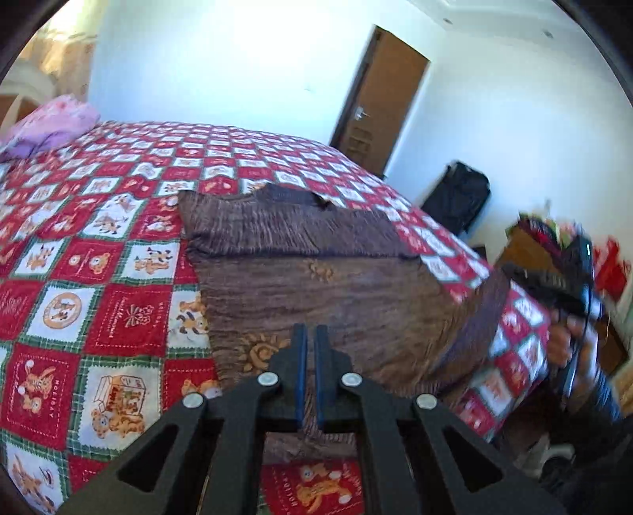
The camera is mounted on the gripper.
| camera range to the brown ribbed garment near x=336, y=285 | 31.4 cm |
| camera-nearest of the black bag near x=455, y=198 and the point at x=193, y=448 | the point at x=193, y=448 |
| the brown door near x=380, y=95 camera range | 201.1 cm |
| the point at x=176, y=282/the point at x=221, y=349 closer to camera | the point at x=221, y=349 |
